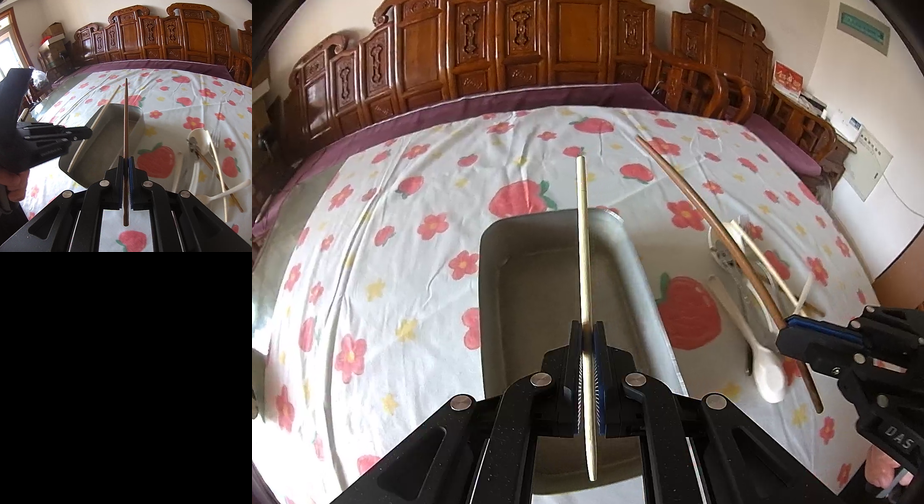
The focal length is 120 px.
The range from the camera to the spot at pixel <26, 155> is 8.1 cm.
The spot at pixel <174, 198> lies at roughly 6.7 cm from the camera.
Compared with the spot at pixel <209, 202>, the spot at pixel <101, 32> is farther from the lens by 101.9 cm.
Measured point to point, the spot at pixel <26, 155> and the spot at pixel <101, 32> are 165.3 cm apart.
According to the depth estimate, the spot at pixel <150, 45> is 100.1 cm from the camera.
